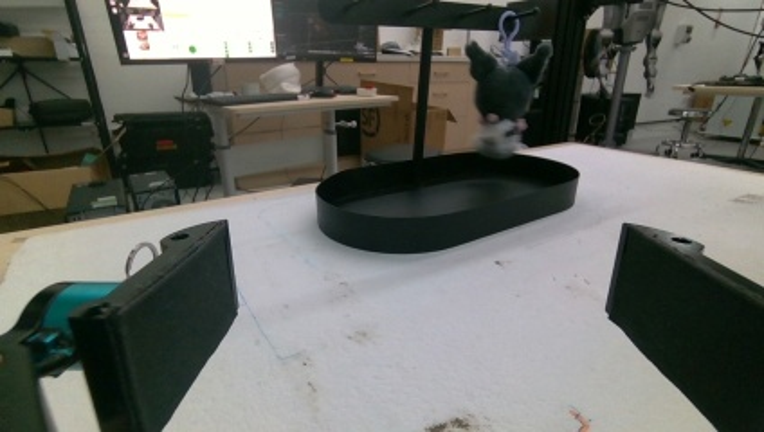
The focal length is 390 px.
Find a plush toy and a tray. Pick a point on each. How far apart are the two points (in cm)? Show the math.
Plush toy: pixel (507, 83), depth ≈ 42.2 cm
Tray: pixel (426, 204), depth ≈ 40.6 cm
Gap across the image ≈ 15.9 cm
Depth gap = 42.2 - 40.6 = 1.6 cm
Straight-line distance = √(gap across the image² + depth gap²) = √(15.9² + 1.6²) = 16.0 cm
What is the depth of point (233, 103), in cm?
142.3
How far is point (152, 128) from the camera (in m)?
2.295
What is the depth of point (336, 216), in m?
0.310
